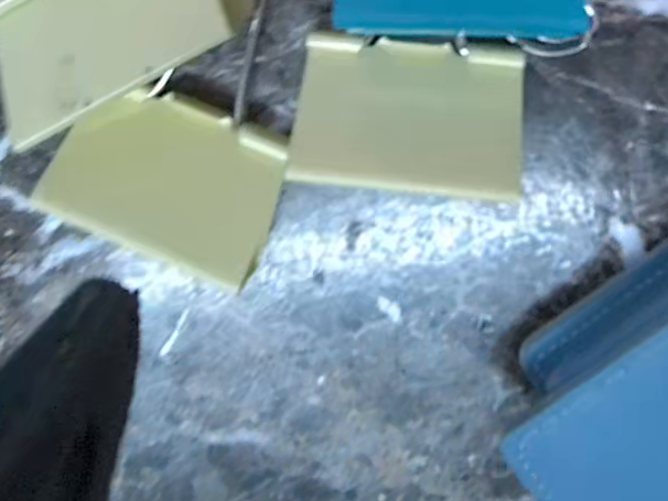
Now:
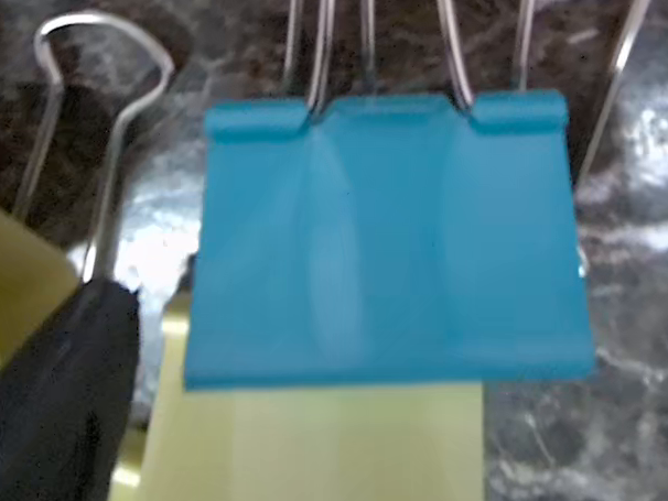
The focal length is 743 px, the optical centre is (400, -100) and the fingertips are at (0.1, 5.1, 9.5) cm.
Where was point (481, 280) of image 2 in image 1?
out of view
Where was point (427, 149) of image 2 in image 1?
out of view
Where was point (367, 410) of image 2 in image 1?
[444, 92]
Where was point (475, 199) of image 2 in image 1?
out of view
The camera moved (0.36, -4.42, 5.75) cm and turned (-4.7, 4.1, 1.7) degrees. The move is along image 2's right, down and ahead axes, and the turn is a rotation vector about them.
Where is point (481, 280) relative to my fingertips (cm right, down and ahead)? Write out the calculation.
In image 1: out of view, so can't triangulate
Depth by eye ~ 9.5 cm
Right of the camera ~ 1.0 cm
Down from the camera ~ 4.6 cm
From the fingertips = (right, down, depth) - fingertips = (1.0, 4.6, 9.5) - (0.1, 5.1, 9.5) = (0.9, -0.5, 0.0) cm
Between the fingers? yes
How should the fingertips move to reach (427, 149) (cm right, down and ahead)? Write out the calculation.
In image 1: out of view, so can't triangulate
Depth by eye ~ 10.3 cm
Right of the camera ~ 0.4 cm
Down from the camera ~ 3.2 cm
From the fingertips = (right, down, depth) - fingertips = (0.4, 3.2, 10.3) - (0.1, 5.1, 9.5) = (0.3, -1.9, 0.8) cm
Between the fingers? no
